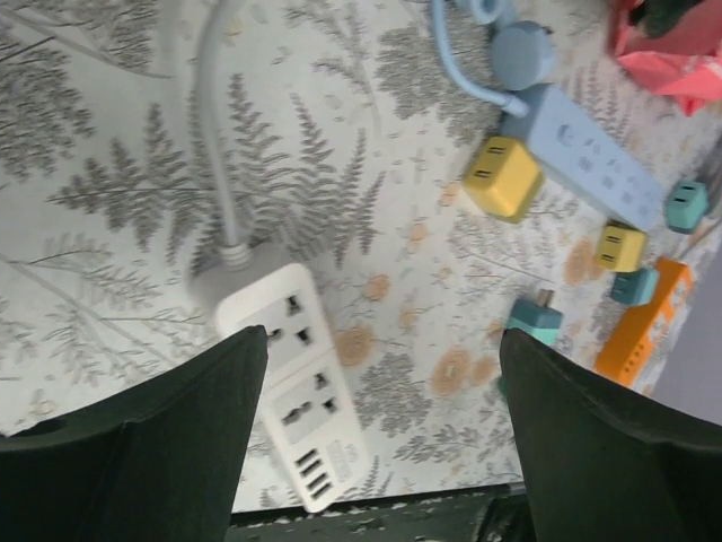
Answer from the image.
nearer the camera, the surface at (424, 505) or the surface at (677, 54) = The surface at (677, 54)
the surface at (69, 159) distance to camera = 0.190 metres
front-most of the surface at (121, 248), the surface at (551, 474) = The surface at (551, 474)
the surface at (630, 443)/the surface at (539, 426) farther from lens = The surface at (539, 426)
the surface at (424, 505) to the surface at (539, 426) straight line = 0.343 metres
